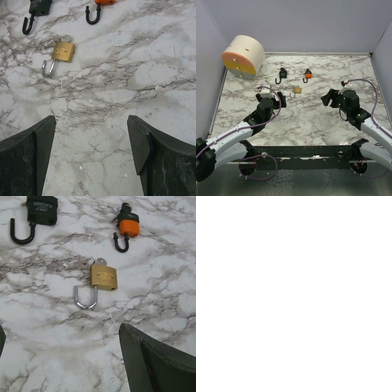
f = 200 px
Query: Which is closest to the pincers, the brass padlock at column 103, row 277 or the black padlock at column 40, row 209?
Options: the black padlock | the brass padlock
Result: the brass padlock
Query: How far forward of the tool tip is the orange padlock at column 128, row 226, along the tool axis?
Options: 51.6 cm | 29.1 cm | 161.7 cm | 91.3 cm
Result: 29.1 cm
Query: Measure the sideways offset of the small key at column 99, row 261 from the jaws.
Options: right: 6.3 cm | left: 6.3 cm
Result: right: 6.3 cm
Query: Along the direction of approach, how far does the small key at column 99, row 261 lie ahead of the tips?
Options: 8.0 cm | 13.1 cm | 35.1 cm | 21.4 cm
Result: 21.4 cm
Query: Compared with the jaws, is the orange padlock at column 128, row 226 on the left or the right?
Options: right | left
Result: right
